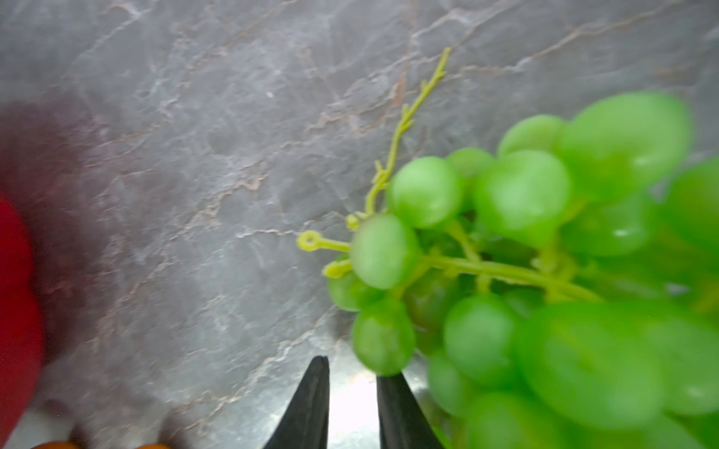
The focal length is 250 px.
How would you describe where the grapes at (521, 186) is, relative to the fingers, on all three gripper axes?
A. right by 37 mm, then up by 70 mm, then back by 12 mm
B. right by 37 mm, then down by 70 mm, then back by 12 mm
C. left by 37 mm, then up by 70 mm, then back by 12 mm
D. left by 37 mm, then down by 70 mm, then back by 12 mm
A. right by 37 mm, then up by 70 mm, then back by 12 mm
